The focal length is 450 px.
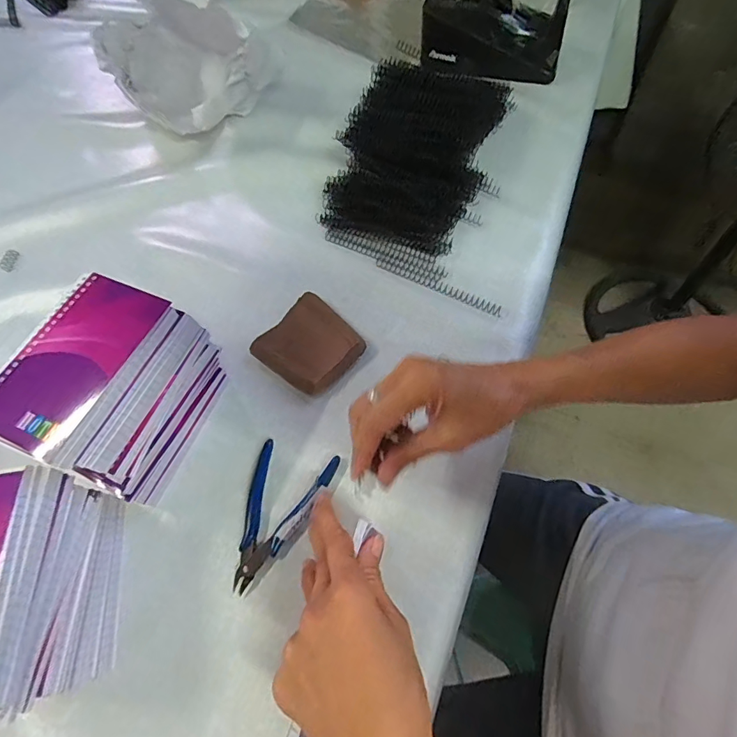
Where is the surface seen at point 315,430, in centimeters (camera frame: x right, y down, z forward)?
(-4.9, 5.5, 42.4)

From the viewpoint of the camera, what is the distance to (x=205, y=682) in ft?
1.146

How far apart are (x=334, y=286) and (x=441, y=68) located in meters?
0.429

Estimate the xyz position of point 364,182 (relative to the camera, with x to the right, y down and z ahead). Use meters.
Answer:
(-0.004, -0.223, 0.518)

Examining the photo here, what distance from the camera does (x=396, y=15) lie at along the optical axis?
2.506ft

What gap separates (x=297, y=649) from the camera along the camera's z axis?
0.830ft

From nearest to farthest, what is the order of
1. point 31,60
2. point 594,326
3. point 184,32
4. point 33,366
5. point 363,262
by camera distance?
point 33,366 < point 363,262 < point 184,32 < point 31,60 < point 594,326

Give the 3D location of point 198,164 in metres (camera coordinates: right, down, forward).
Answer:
(-0.238, -0.288, 0.611)

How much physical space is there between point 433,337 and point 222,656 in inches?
12.73

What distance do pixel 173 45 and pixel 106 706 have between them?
2.573 ft

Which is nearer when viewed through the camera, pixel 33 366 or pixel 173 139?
pixel 33 366

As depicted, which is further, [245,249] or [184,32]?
[184,32]

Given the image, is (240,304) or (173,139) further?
(173,139)

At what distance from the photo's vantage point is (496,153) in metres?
0.551

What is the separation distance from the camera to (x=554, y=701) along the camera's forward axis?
45.4 centimetres

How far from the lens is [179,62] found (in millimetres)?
653

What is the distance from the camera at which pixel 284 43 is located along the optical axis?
71.3 cm

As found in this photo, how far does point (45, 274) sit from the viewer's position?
535 millimetres

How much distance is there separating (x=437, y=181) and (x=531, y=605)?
19.59 inches

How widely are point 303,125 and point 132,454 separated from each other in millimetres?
519

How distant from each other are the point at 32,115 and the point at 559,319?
1326 millimetres

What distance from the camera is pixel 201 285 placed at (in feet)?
1.744

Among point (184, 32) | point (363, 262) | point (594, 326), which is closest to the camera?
point (363, 262)
